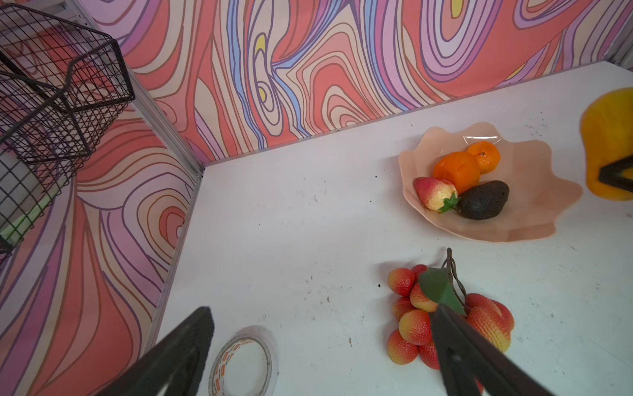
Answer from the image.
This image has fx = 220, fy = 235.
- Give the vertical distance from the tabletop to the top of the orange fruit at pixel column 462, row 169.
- 0.072 m
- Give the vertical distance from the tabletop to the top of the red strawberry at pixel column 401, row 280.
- 0.051 m
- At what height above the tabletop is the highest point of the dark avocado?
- 0.053 m
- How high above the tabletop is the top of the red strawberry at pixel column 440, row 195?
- 0.072 m
